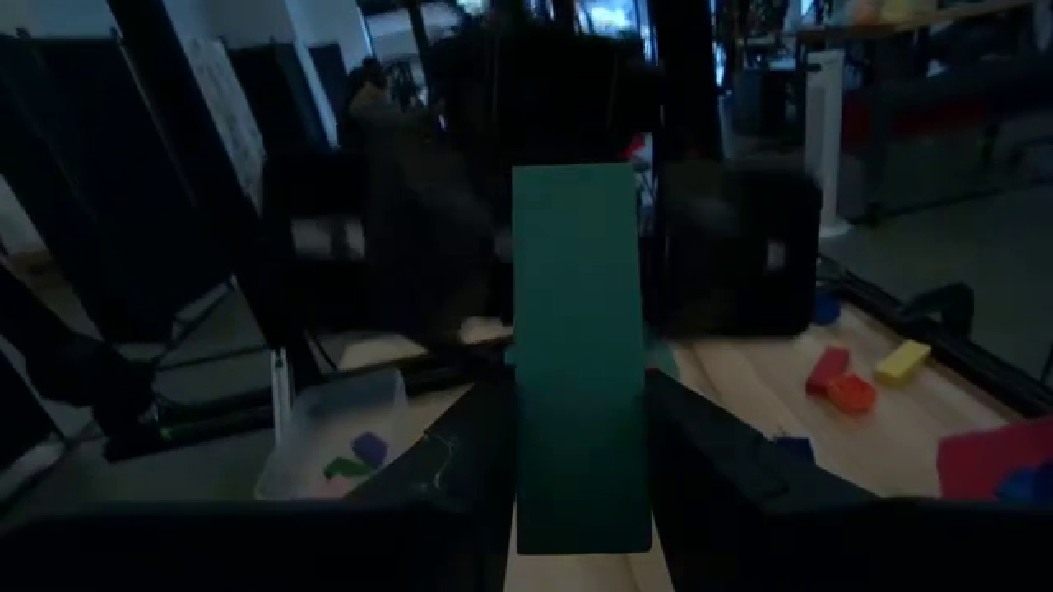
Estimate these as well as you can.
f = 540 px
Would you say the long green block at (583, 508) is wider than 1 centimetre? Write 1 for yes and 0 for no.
1

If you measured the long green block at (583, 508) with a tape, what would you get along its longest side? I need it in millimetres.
70 millimetres

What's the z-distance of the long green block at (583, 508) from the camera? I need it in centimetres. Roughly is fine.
9 centimetres

